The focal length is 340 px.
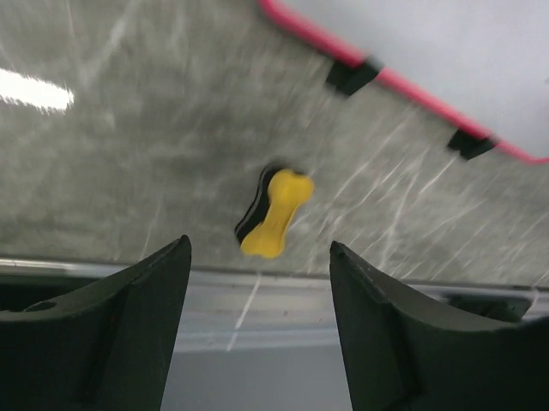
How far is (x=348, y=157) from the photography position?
0.907 ft

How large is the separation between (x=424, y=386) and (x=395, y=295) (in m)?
0.026

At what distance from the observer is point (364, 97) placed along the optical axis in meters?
0.255

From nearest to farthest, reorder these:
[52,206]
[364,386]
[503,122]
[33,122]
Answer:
1. [364,386]
2. [33,122]
3. [52,206]
4. [503,122]

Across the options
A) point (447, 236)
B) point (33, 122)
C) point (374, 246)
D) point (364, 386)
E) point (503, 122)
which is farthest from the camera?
point (447, 236)

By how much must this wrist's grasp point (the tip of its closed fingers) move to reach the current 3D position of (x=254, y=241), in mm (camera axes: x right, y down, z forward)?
(-9, 9, 109)

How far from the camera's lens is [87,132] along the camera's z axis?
0.650ft

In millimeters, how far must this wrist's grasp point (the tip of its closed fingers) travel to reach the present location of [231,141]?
108

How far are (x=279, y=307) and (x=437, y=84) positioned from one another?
0.237 m

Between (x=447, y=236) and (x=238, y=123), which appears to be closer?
(x=238, y=123)

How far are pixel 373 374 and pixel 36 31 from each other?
21.4 cm

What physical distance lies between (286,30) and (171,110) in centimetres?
8.9

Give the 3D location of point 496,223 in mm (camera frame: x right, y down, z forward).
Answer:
(271, 19, 404)

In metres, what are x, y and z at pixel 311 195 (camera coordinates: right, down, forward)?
(0.032, -0.010, 0.281)

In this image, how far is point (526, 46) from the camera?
20.8cm

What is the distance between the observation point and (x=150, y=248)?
25.0cm

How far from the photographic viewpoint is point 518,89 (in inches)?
9.47

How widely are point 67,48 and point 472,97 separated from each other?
0.264 m

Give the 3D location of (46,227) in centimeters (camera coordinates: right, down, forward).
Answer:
(-14.6, 1.3, 21.5)

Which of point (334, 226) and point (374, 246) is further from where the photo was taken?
point (374, 246)

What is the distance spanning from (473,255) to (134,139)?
0.412 meters

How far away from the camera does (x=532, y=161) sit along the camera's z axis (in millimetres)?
332

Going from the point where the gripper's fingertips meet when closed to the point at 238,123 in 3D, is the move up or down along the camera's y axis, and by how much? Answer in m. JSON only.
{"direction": "up", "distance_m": 0.075}

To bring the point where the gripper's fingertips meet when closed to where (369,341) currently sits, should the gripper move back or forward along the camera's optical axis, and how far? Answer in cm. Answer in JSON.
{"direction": "back", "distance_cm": 5.8}

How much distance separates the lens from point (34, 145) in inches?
7.53

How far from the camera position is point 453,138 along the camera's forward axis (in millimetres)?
307
